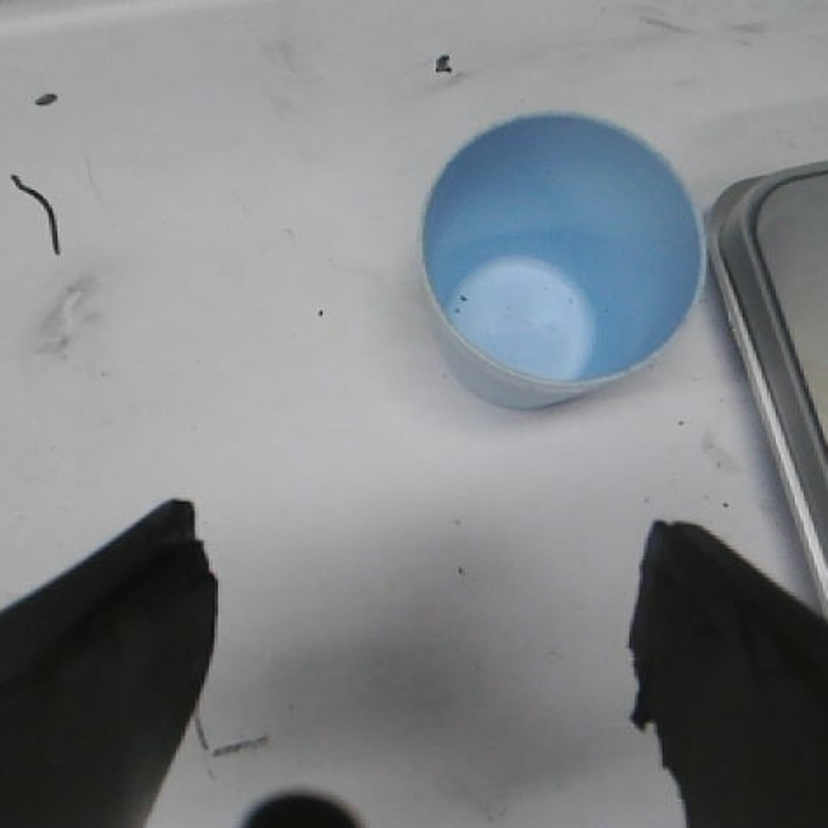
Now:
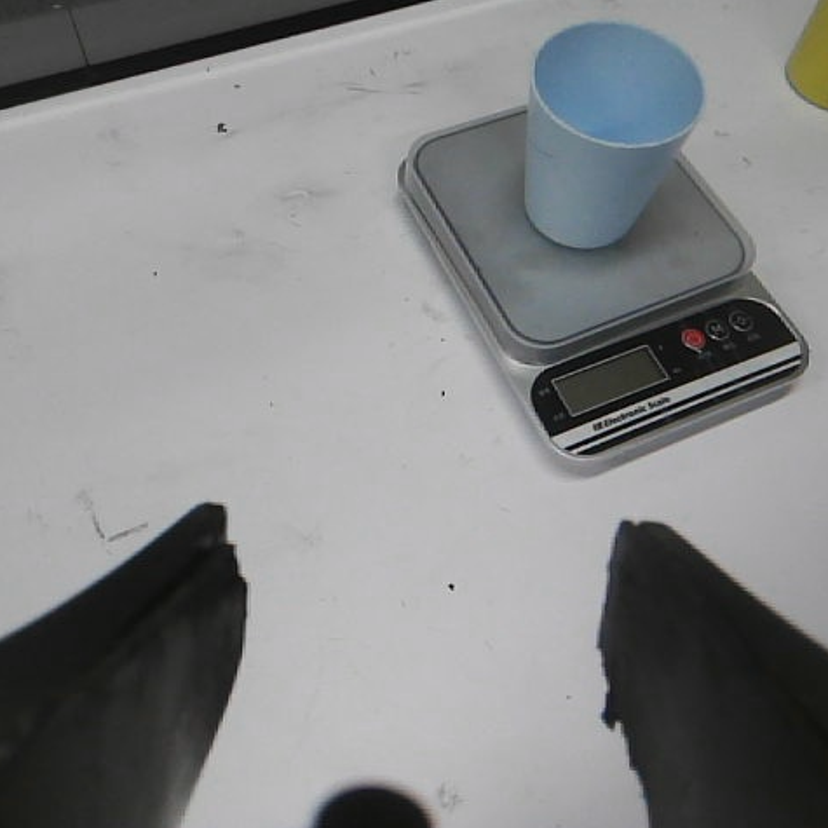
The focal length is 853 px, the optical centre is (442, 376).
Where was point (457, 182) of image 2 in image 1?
[818, 272]
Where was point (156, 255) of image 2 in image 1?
[324, 280]
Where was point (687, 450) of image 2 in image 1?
out of view
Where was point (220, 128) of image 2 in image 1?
[442, 64]
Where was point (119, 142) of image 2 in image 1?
[292, 66]
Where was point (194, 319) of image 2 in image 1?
[367, 403]
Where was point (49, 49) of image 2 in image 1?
out of view
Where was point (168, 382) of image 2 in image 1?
[319, 505]
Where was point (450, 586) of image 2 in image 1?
out of view
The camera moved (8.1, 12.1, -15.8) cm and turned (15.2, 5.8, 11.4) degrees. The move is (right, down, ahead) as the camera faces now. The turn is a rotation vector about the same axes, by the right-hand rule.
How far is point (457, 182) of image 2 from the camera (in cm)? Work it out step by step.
In image 1: (818, 272)
Lens distortion: small
Without the rotation = (818, 272) rotated by (-15.2, -5.8, -11.4) degrees = (712, 437)
Shift in x = 712 - 457 = 255 px
Pixels from centre = 712 - 442 = 270 px
Depth = (focal length * move right - pixels from centre * move ahead) / shift = (853 * 8.1 - 270 * (-15.8)) / 255 = (6909.3 - (-4266)) / 255 = 11175.3 / 255 = 43.8 cm
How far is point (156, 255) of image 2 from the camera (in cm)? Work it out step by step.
In image 1: (324, 280)
Lens distortion: small
Without the rotation = (324, 280) rotated by (-15.2, -5.8, -11.4) degrees = (239, 542)
Shift in y = 542 - 255 = 287 px
Pixels from centre = 542 - 376 = 166 px
Depth = (focal length * move down - pixels from centre * move ahead) / shift = (853 * 12.1 - 166 * (-15.8)) / 287 = (10321.3 - (-2622.8)) / 287 = 12944.1 / 287 = 45.1 cm
